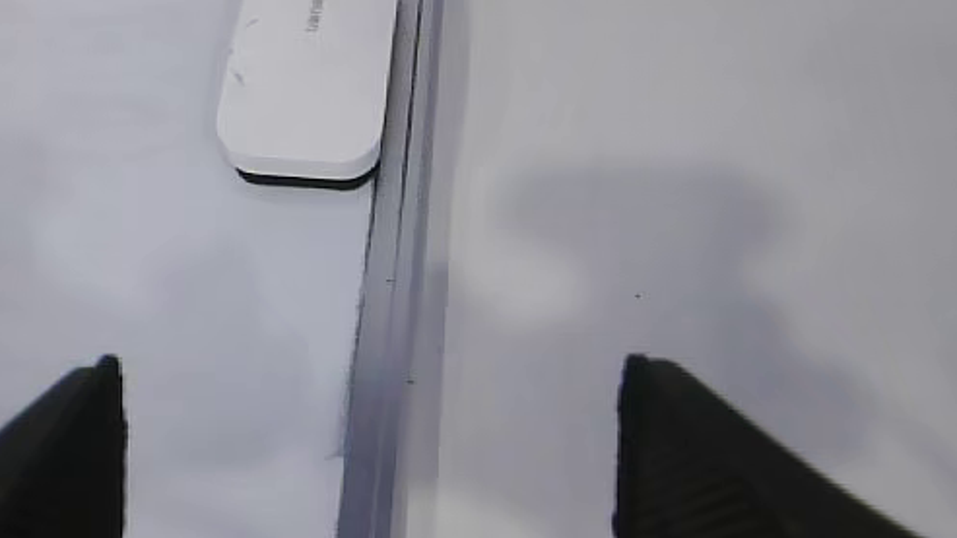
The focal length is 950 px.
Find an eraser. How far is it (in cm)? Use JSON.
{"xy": [309, 53], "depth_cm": 36.4}
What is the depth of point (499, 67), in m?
0.42
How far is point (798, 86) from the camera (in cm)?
41.0
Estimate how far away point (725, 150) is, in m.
0.39
